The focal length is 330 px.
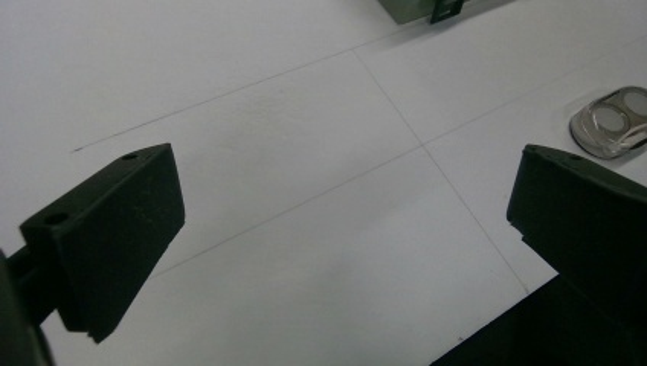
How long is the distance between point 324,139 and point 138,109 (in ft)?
0.397

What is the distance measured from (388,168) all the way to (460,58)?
11.6 centimetres

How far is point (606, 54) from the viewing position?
268 millimetres

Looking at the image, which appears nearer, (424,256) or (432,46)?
(424,256)

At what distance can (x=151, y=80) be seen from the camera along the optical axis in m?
0.221

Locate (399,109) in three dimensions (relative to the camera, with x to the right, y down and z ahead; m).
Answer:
(0.054, -0.051, 0.229)

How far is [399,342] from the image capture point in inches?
6.65

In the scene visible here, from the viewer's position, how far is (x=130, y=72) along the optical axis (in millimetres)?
222

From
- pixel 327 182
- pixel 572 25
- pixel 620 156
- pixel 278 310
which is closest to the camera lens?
pixel 278 310

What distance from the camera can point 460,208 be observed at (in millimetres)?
203

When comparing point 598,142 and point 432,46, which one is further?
point 432,46

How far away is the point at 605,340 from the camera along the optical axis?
7.09 inches

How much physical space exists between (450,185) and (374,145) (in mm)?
54

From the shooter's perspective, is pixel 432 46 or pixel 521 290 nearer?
pixel 521 290

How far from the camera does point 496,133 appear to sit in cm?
22.8

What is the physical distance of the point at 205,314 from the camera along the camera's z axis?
0.544 ft

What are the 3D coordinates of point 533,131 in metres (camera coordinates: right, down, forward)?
(0.149, -0.036, 0.231)

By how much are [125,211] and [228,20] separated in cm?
22.5

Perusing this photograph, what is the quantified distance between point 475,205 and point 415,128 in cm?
6.3

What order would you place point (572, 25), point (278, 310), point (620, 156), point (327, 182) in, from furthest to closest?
point (572, 25), point (620, 156), point (327, 182), point (278, 310)

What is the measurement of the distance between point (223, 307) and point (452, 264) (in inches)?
5.03

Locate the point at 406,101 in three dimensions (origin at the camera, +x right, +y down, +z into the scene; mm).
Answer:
(60, -57, 232)

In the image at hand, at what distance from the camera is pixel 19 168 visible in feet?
0.612
